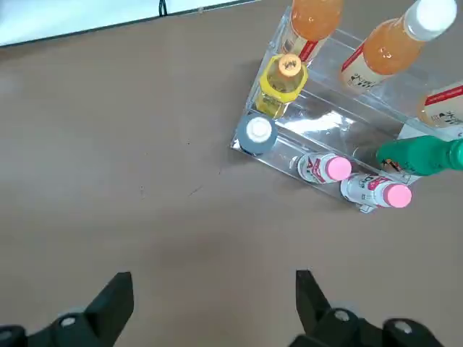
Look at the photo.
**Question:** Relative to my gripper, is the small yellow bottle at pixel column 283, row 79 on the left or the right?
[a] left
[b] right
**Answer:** b

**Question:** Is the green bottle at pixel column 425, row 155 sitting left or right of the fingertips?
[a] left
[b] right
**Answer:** b

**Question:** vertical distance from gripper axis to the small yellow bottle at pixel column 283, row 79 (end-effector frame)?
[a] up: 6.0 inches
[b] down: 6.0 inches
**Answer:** a

